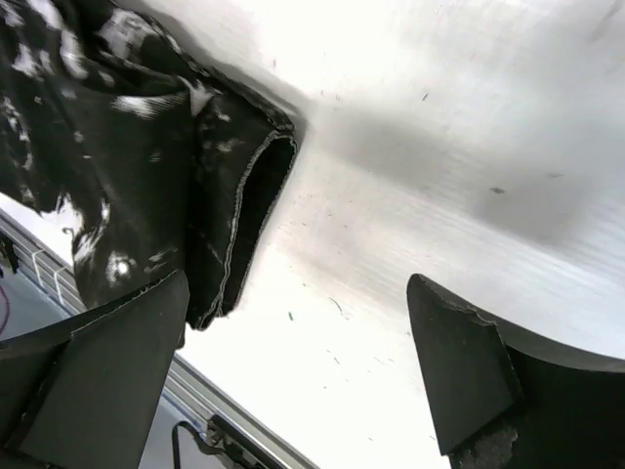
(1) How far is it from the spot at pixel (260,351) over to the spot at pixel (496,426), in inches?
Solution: 10.2in
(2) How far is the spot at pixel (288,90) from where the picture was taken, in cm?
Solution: 20.0cm
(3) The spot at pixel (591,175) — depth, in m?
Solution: 0.145m
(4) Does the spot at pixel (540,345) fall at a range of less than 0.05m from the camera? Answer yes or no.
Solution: No
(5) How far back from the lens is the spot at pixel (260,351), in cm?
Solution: 31.9cm
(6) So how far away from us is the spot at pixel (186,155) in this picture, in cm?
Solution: 21.2cm
